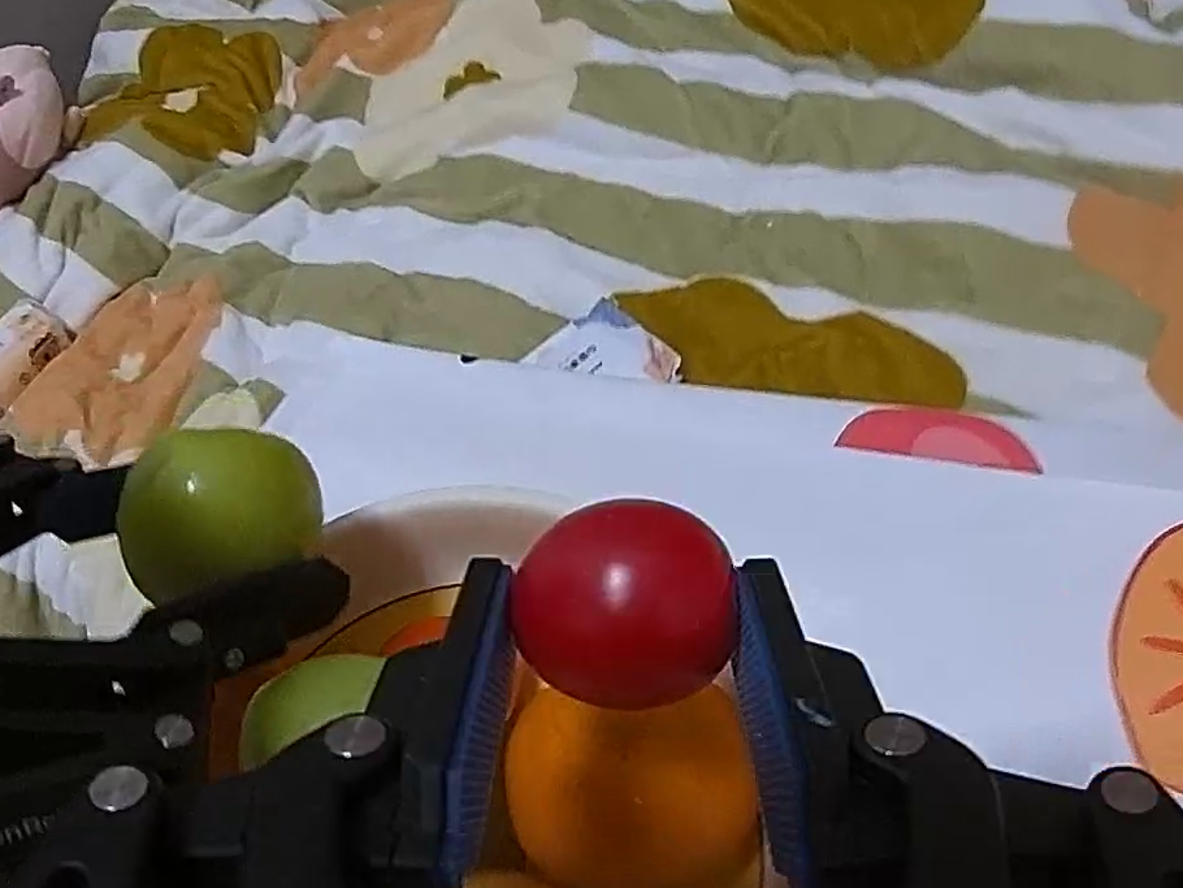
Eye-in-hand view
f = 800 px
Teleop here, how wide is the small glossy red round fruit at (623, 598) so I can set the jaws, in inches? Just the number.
1.2
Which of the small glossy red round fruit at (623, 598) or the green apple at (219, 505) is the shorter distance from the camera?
small glossy red round fruit
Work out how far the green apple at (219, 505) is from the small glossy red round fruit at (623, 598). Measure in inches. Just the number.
4.3
